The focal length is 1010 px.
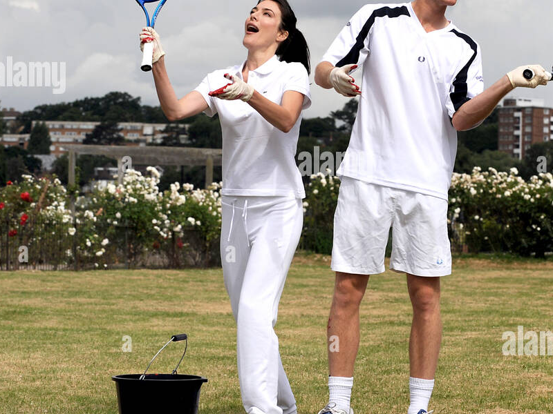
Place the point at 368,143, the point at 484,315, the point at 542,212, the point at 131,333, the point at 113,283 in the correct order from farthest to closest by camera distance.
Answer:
the point at 542,212, the point at 113,283, the point at 484,315, the point at 131,333, the point at 368,143

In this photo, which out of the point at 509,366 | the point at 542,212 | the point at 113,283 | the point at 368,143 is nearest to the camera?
the point at 368,143

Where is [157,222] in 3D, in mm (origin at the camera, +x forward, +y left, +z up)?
(18031, 2102, -274)

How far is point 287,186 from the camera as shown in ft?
16.4

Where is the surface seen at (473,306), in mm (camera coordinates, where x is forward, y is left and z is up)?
(12377, -2425, -1225)

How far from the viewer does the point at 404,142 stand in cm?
476

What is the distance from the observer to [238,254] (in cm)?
505

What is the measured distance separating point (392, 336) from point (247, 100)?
5313 mm

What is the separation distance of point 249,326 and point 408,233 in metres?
0.88

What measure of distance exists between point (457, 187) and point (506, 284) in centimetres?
609

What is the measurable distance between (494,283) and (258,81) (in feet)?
38.0

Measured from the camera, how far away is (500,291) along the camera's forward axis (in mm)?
14512

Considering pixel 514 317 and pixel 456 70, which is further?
pixel 514 317

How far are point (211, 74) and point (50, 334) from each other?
15.3ft

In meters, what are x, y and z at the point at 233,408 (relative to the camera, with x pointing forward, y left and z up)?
(5.65, 0.23, -1.12)

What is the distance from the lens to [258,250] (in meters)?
4.94

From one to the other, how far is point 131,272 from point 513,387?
1164 centimetres

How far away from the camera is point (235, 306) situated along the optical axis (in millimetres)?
5190

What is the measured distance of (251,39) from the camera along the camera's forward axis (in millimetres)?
5180

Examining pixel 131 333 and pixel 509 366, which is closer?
pixel 509 366

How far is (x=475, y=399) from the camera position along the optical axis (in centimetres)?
600

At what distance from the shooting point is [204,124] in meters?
74.4

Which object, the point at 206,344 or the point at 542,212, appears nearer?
the point at 206,344
